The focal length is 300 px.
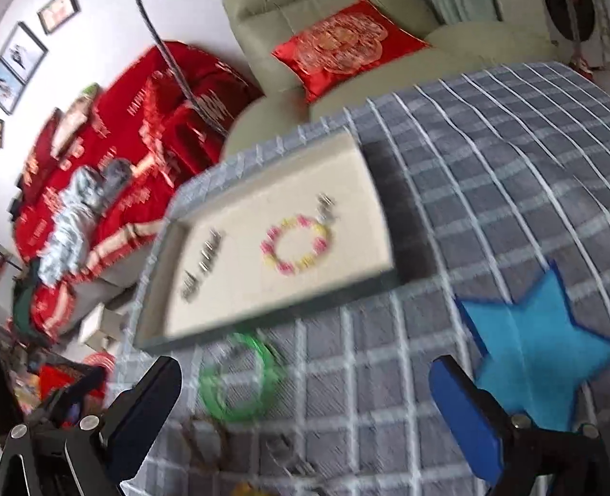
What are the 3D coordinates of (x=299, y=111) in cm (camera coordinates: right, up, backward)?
(-1.6, 38.5, -77.0)

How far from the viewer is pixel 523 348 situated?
139mm

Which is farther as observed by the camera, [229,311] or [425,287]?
[229,311]

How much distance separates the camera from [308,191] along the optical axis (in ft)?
1.097

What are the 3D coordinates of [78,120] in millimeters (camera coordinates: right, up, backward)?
(-1322, 793, -1237)

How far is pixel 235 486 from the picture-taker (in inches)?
6.60

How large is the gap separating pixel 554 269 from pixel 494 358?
3.16 inches

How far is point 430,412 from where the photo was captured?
147 millimetres

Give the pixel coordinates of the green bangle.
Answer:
(237, 379)

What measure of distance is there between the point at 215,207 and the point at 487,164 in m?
0.344

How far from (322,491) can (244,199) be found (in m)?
0.348

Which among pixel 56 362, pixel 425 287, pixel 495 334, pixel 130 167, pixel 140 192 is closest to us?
pixel 495 334

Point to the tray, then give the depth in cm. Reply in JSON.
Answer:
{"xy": [264, 319], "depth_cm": 22.7}

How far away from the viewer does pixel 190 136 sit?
0.857m

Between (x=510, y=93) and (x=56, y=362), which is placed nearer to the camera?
(x=510, y=93)

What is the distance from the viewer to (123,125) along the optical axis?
4.381 feet

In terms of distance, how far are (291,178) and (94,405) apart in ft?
2.092

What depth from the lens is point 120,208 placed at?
1.130m

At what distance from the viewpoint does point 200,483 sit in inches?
7.06
